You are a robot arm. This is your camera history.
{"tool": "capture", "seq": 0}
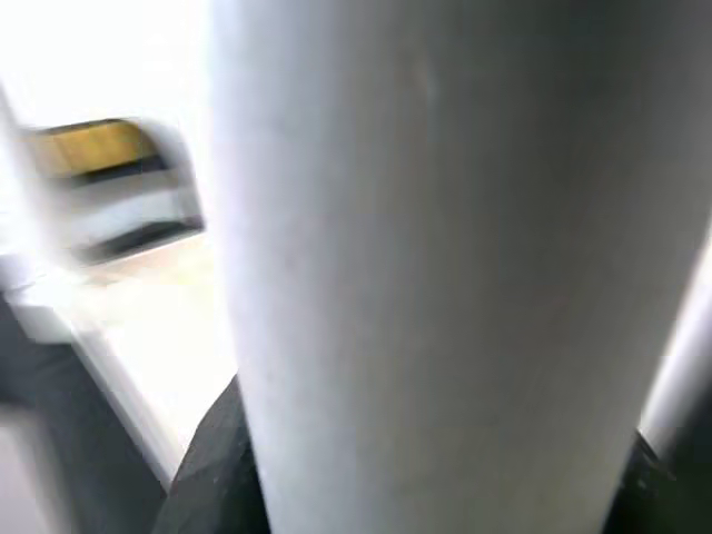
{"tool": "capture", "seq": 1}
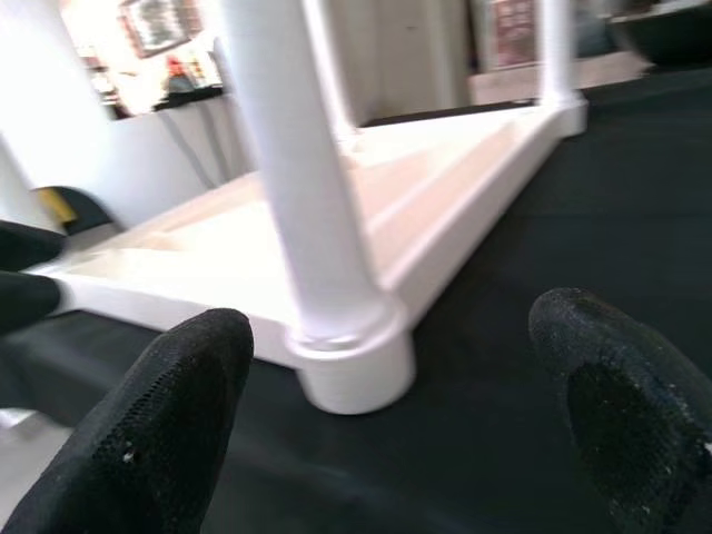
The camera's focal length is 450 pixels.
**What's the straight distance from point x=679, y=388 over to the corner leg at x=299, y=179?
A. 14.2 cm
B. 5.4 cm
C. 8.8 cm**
A. 14.2 cm

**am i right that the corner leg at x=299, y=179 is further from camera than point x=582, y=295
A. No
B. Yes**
B. Yes

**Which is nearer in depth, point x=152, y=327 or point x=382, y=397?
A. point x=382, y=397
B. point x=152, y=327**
A. point x=382, y=397

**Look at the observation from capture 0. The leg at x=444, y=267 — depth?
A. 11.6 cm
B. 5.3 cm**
B. 5.3 cm

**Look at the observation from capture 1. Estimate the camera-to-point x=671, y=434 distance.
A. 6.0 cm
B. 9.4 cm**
A. 6.0 cm

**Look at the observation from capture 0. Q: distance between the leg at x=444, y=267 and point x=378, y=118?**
1.9 cm

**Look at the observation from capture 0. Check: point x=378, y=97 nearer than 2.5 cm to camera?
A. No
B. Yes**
A. No

